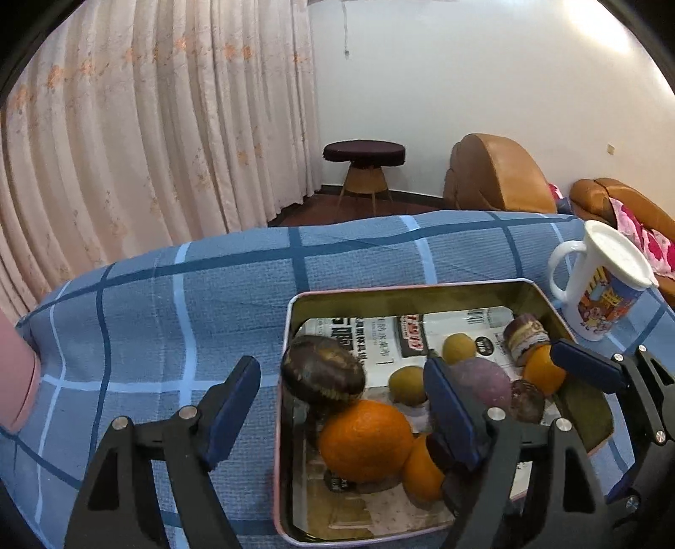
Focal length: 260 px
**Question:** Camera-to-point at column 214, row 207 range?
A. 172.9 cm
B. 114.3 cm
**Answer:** B

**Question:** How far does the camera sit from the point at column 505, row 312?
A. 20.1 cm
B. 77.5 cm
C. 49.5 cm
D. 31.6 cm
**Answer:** A

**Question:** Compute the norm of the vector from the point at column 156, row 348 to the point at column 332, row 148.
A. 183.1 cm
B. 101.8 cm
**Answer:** A

